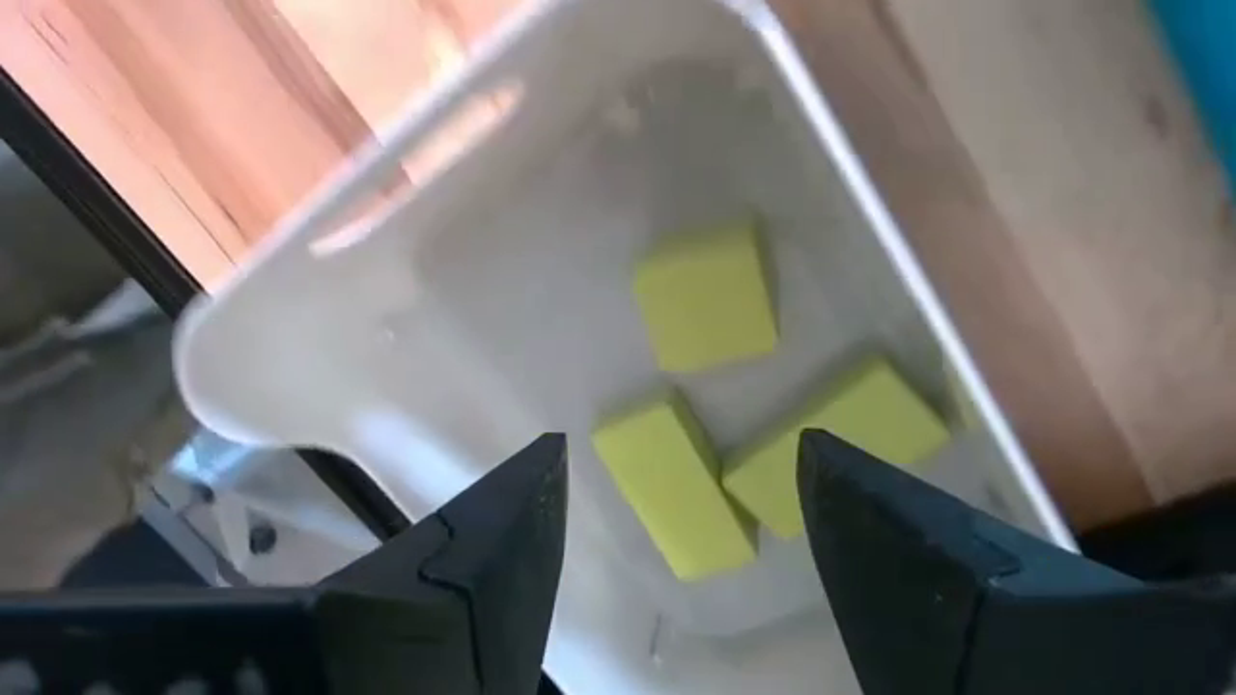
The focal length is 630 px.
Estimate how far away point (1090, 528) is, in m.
0.194
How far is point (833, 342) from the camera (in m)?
0.188
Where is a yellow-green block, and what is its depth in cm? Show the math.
Location: (649, 443)
Endpoints: (637, 512), (718, 470)
Size in pixels = √((718 - 637)² + (512 - 470)²) = 91 px
Actual size ≈ 3.1 cm
Distance from the camera = focal length · actual size / size in pixels = 630 · 3.1 / 91 = 21.5 cm
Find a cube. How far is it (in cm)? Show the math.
Location: (702, 278)
Endpoints: (641, 313), (768, 286)
Size in pixels = √((768 - 641)² + (313 - 286)²) = 130 px
Actual size ≈ 3.4 cm
Distance from the camera = focal length · actual size / size in pixels = 630 · 3.4 / 130 = 16.5 cm
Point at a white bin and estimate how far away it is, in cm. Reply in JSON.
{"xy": [414, 338], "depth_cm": 21.2}
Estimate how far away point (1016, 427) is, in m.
0.186
